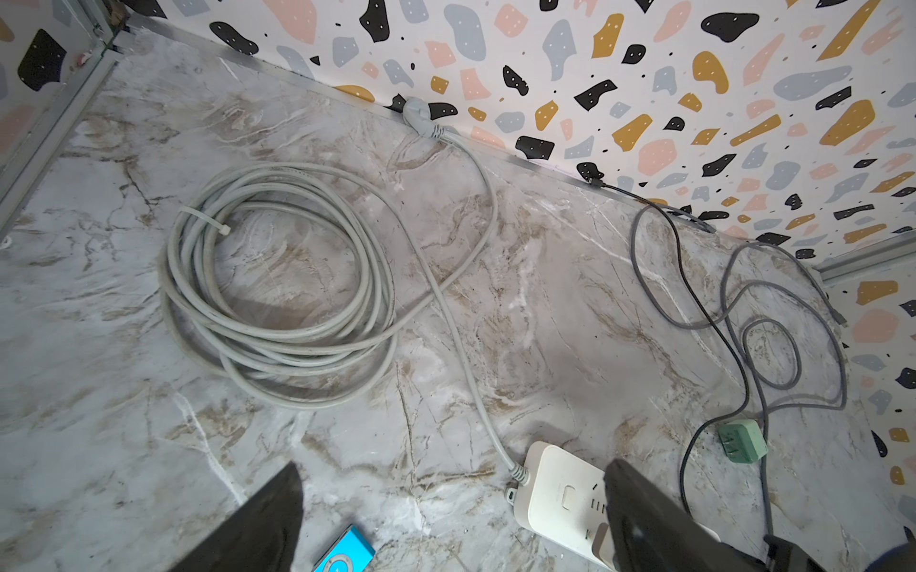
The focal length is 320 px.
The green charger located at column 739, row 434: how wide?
The breadth of the green charger located at column 739, row 434 is about 4.9 cm.
